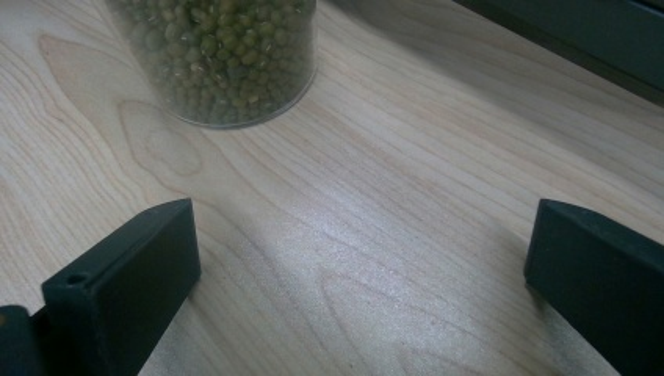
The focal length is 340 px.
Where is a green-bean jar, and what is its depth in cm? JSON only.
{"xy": [223, 50], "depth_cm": 8.9}
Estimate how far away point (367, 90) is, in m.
0.119
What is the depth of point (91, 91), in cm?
12.2
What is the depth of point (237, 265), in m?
0.091
